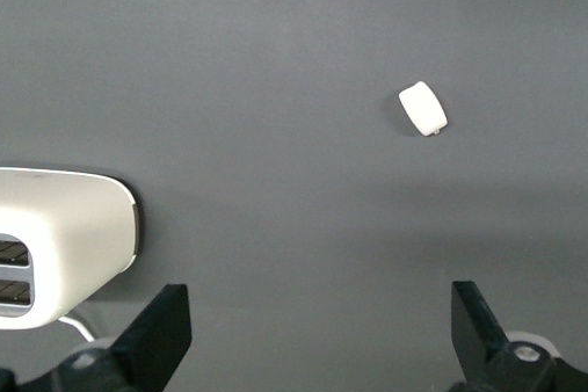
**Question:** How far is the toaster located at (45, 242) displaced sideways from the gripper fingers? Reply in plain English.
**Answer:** I'd say 11.0 inches left.

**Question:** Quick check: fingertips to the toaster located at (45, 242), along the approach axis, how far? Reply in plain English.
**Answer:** It's 10.1 inches.

